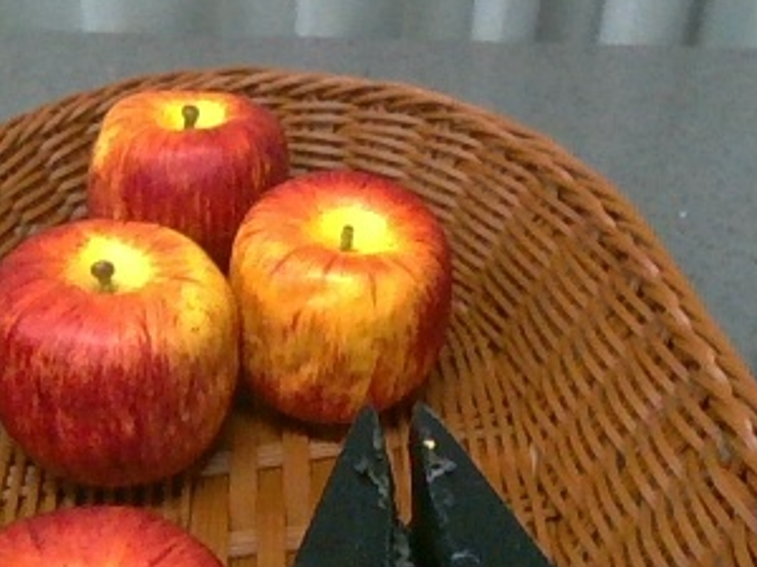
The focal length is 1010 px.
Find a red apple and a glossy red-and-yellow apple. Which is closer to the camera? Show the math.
Red apple: at (107, 318), depth ≈ 25.2 cm
Glossy red-and-yellow apple: at (341, 255), depth ≈ 28.1 cm
Comparison: 25.2 < 28.1
Closer: red apple
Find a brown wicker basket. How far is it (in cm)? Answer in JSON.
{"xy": [594, 389], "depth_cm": 28.7}
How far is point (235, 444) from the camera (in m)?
0.306
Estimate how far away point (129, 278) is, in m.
0.270
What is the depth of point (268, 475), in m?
0.297
